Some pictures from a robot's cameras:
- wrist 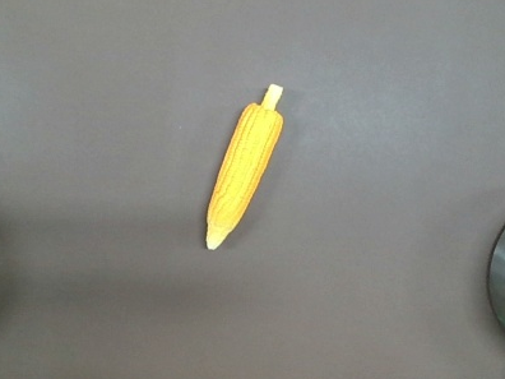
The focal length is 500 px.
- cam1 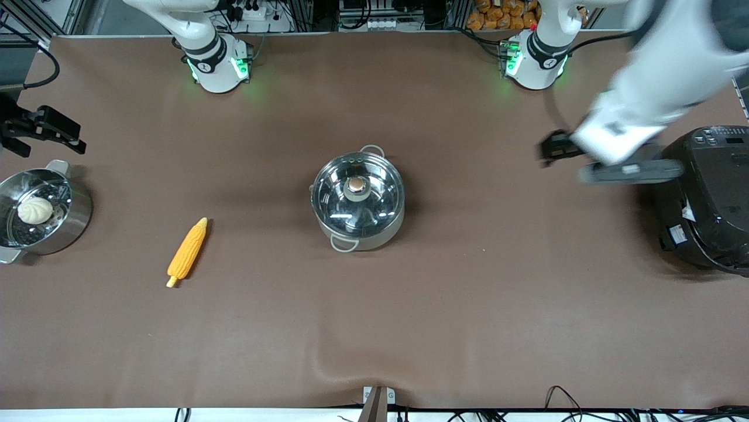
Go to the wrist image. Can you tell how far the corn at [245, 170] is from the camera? ~58.0 centimetres.
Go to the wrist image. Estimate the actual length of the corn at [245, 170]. ~21.3 centimetres.
